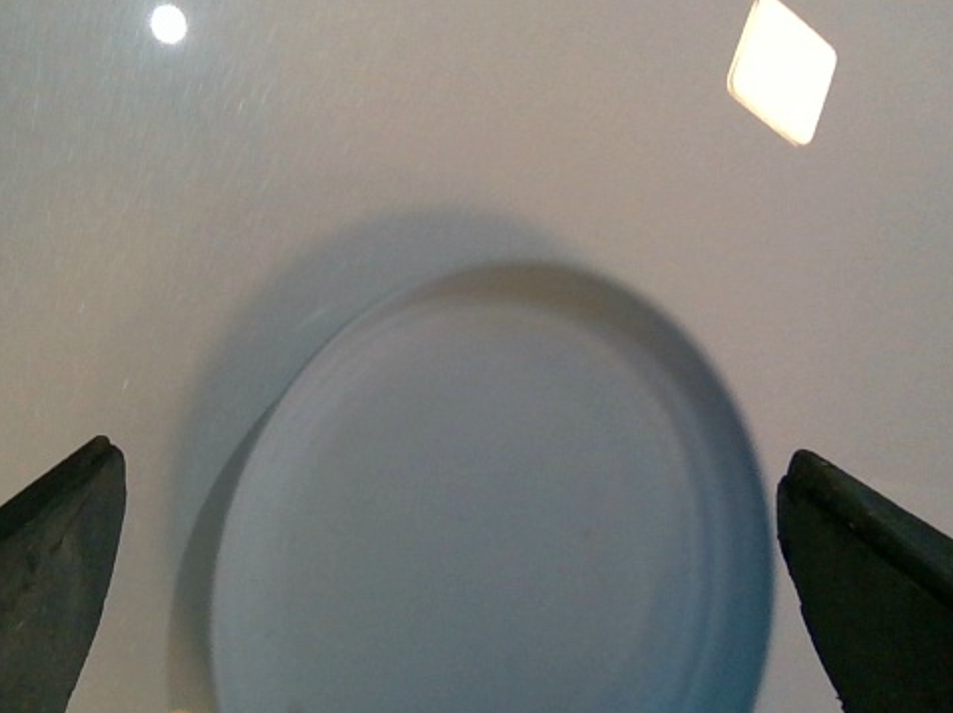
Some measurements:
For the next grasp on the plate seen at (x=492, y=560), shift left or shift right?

My answer: right.

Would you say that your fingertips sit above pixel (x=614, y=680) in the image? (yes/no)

Yes.

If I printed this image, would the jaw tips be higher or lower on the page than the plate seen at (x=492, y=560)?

The jaw tips are higher in the image.

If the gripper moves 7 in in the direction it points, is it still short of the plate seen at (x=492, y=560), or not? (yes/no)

No

